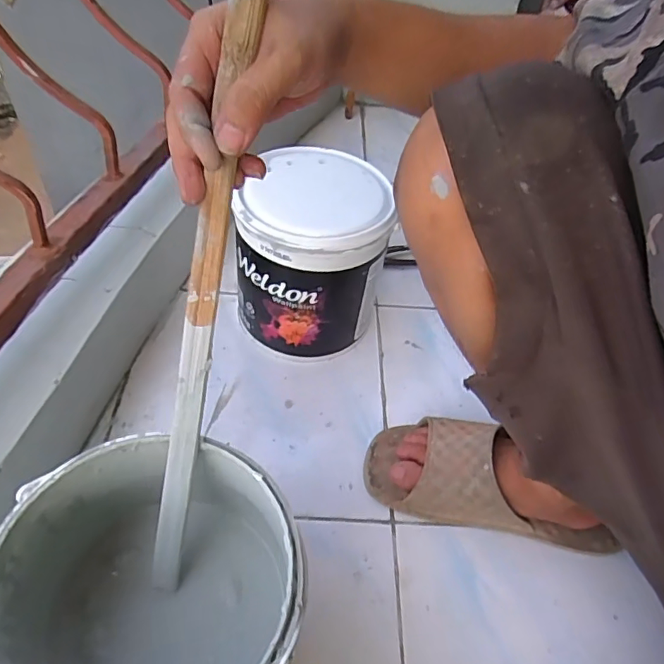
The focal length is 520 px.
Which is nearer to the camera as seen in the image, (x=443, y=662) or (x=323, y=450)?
(x=443, y=662)

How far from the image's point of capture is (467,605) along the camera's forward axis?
18.83 inches

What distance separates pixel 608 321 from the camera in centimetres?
25.8

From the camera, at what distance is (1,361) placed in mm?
467

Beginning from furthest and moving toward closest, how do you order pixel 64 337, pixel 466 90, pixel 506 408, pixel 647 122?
1. pixel 64 337
2. pixel 506 408
3. pixel 466 90
4. pixel 647 122

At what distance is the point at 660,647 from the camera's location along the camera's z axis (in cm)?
46.2

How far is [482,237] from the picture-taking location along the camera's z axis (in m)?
0.256

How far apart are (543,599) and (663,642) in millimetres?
104

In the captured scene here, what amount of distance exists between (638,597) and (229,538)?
0.386 m

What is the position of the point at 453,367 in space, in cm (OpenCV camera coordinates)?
(15.4, 4.5, 66.0)

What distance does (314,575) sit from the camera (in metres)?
0.483

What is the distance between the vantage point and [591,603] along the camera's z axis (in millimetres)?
488

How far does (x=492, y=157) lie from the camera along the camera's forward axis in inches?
9.53

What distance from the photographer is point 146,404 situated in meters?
0.583

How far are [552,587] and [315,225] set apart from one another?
16.45 inches

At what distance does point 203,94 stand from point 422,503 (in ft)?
1.344

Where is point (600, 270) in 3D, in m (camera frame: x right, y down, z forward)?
(0.130, -0.030, 0.253)

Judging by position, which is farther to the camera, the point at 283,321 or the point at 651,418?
the point at 283,321

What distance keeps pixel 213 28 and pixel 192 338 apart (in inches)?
6.77

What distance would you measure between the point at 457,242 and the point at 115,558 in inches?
13.73

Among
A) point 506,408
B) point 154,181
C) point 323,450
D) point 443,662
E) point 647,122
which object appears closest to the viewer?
point 647,122

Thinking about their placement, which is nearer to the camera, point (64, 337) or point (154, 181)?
point (64, 337)

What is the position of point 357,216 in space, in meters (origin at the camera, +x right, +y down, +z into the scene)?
(0.026, -0.121, 0.541)
